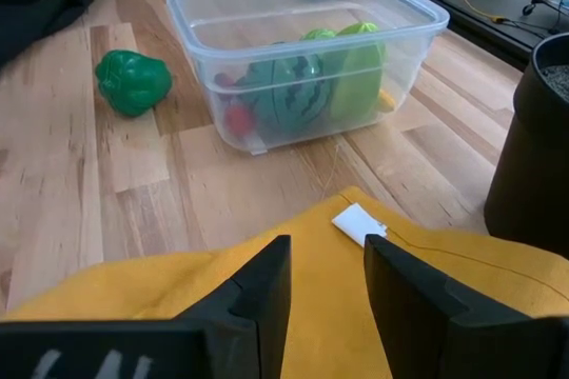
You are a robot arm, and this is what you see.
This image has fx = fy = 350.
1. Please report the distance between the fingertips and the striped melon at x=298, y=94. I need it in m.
0.139
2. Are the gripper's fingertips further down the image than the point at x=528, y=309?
no
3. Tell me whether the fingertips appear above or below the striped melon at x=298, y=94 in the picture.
below
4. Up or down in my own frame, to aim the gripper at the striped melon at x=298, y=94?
up
